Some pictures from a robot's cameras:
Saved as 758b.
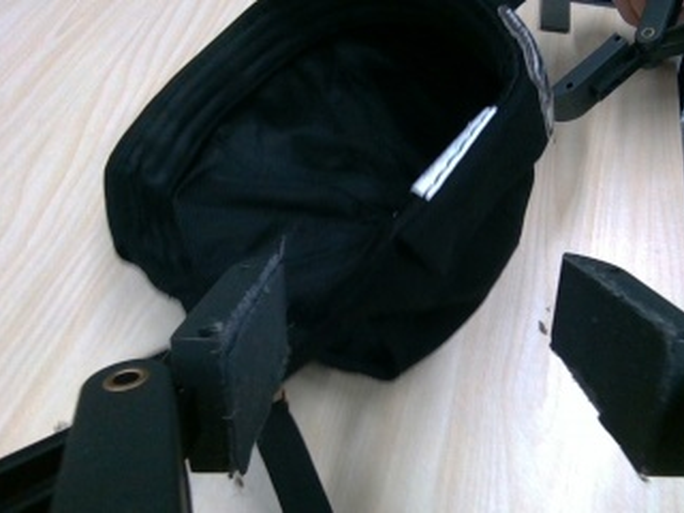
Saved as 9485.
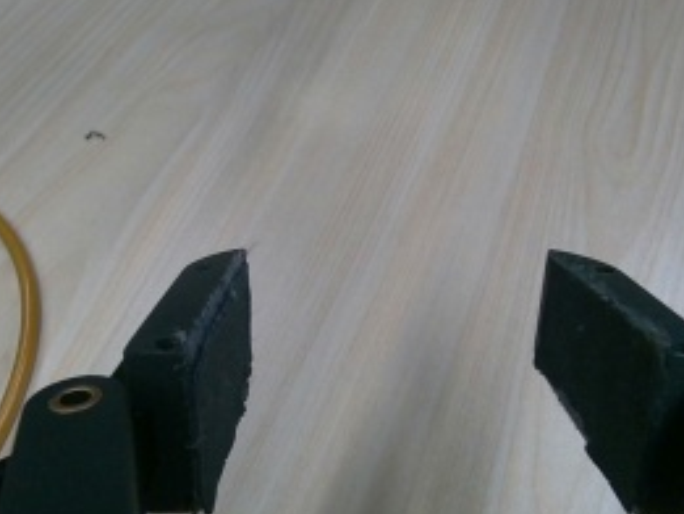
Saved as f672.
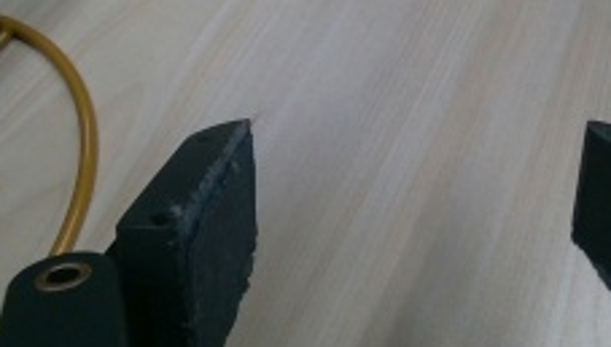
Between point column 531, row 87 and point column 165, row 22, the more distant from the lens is point column 165, row 22.
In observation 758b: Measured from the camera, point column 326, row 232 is 234 mm away.
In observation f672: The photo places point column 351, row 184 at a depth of 183 mm.
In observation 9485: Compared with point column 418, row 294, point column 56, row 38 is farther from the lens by 73 mm.
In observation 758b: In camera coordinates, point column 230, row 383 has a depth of 72 mm.
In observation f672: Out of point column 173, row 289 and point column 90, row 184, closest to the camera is point column 173, row 289.
